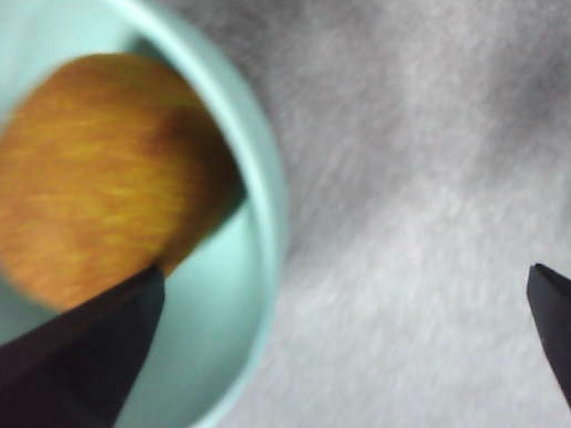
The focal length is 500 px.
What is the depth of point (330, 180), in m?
0.149
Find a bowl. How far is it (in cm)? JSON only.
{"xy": [266, 220], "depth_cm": 9.5}
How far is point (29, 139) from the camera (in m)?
0.110
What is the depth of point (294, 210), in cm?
15.4
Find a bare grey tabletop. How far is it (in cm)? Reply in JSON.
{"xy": [459, 119], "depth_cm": 13.8}
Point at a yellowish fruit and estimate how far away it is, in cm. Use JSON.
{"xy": [99, 174], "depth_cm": 10.8}
